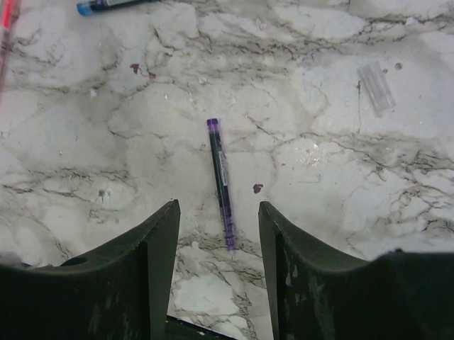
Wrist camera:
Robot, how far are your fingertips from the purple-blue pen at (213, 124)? ~106 millimeters
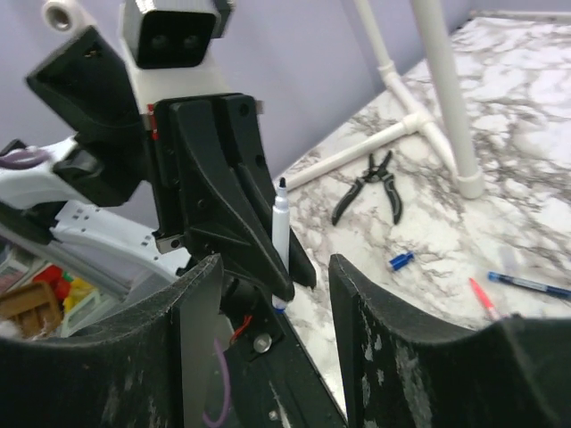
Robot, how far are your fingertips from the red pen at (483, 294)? ~364 millimeters
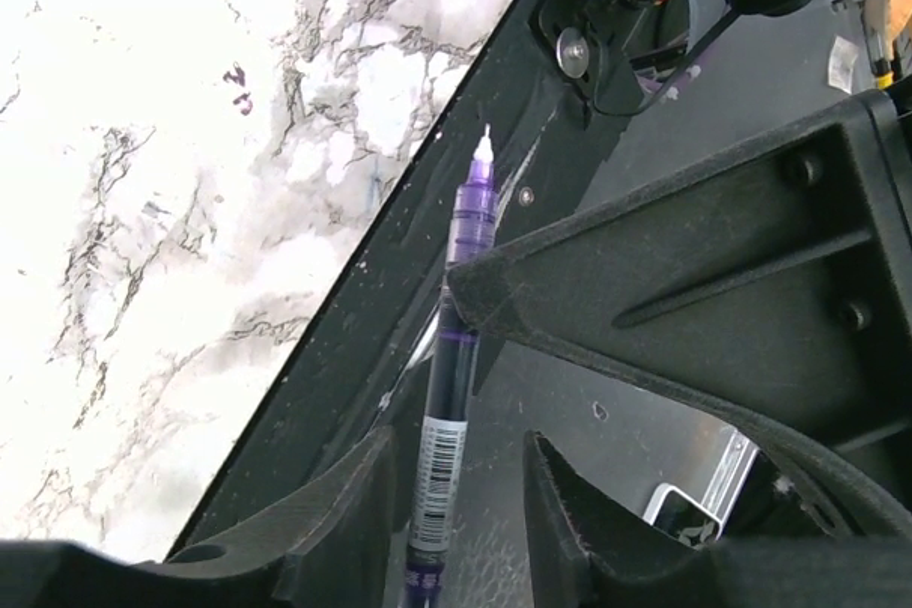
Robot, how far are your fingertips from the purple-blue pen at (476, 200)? ~59 millimeters
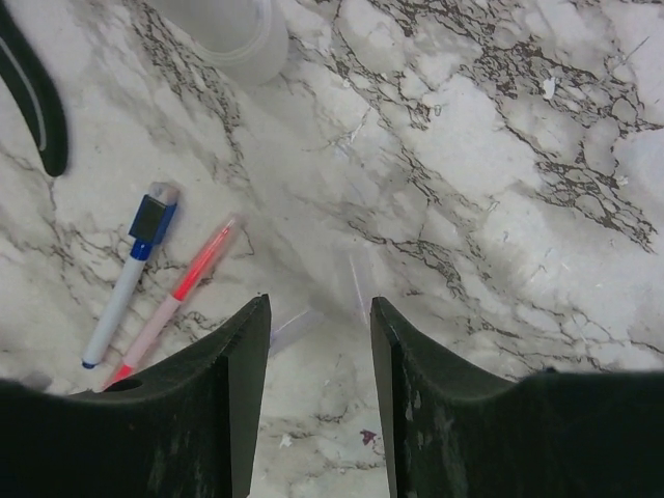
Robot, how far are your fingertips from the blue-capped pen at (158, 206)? ~99 millimeters
